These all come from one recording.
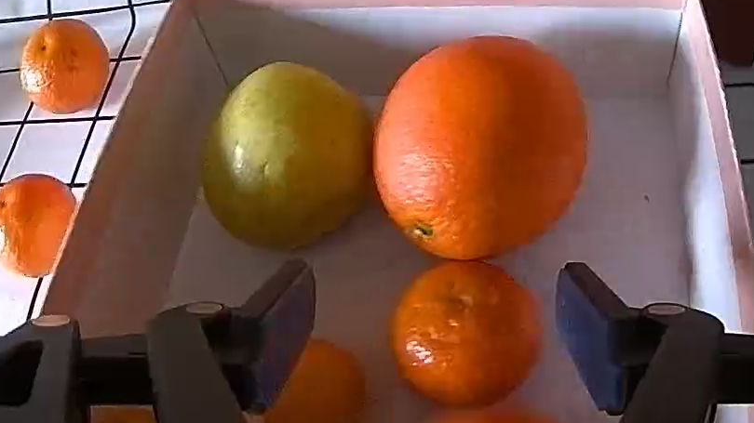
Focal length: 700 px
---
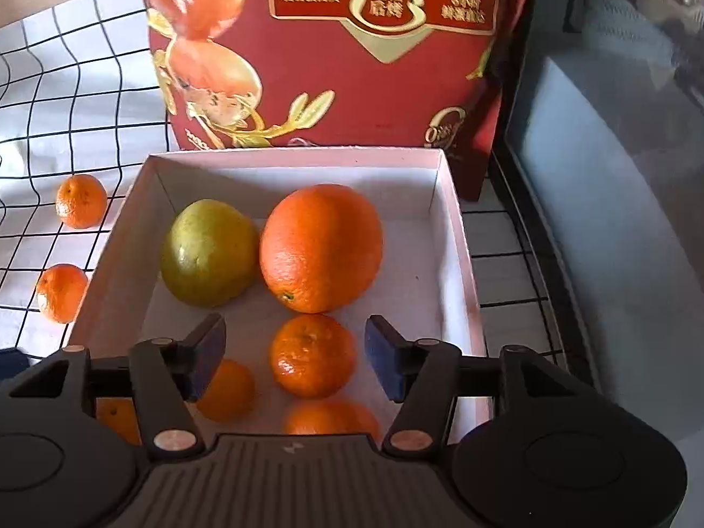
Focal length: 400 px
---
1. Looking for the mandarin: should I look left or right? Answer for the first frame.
left
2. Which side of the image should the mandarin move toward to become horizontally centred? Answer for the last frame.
right
